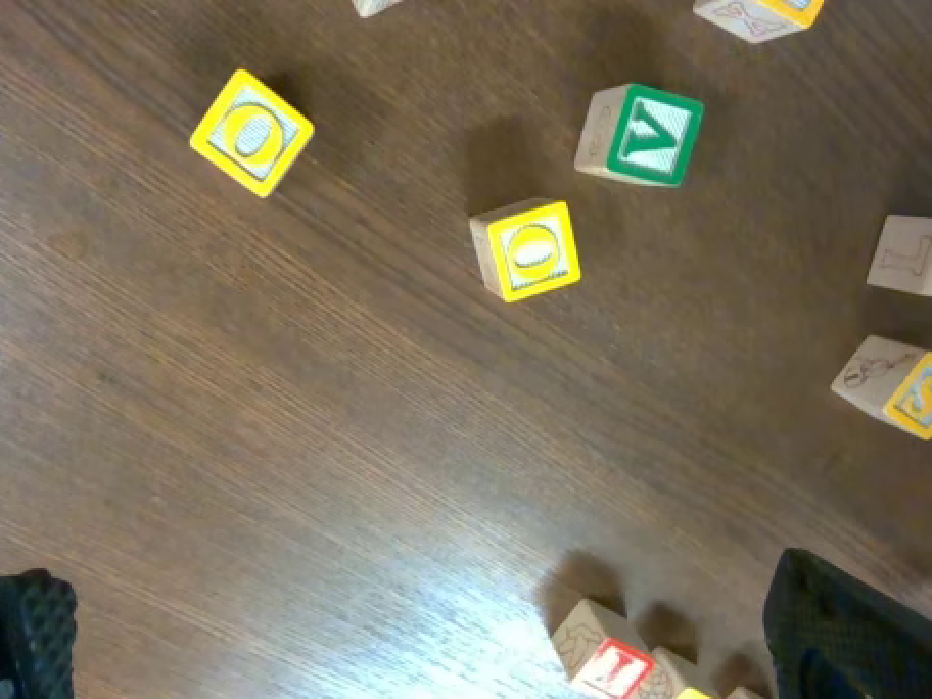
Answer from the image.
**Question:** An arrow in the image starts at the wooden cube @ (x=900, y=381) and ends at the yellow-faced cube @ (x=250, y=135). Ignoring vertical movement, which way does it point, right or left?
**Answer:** Left.

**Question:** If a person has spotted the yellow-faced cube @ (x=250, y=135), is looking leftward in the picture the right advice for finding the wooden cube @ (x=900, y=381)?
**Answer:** No.

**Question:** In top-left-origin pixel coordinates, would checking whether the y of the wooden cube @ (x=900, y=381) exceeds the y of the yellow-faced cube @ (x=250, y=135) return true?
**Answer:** Yes.

